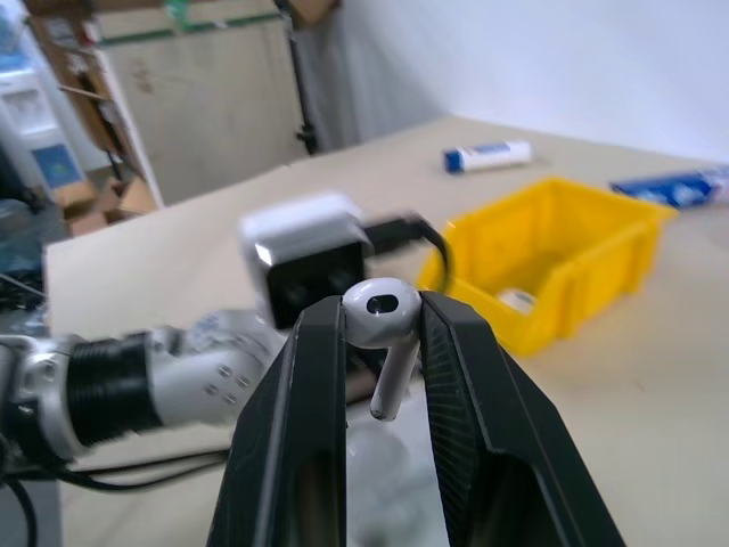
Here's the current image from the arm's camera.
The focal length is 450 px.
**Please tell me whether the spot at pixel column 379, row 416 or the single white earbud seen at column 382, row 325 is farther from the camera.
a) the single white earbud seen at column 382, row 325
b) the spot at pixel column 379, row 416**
b) the spot at pixel column 379, row 416

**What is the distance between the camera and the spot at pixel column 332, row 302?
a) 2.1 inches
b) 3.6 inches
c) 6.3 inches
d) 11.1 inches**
b) 3.6 inches

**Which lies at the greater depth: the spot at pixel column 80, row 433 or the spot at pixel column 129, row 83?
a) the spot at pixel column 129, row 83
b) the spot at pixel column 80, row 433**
a) the spot at pixel column 129, row 83

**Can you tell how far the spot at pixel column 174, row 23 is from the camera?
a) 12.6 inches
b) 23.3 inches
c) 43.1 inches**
c) 43.1 inches

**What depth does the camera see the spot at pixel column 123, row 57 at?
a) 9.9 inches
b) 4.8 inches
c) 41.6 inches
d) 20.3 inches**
c) 41.6 inches

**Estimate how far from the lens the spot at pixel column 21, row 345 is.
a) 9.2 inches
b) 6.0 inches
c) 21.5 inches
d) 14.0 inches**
a) 9.2 inches

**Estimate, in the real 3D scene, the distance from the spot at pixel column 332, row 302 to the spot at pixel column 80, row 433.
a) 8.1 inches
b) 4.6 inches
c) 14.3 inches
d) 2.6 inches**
a) 8.1 inches

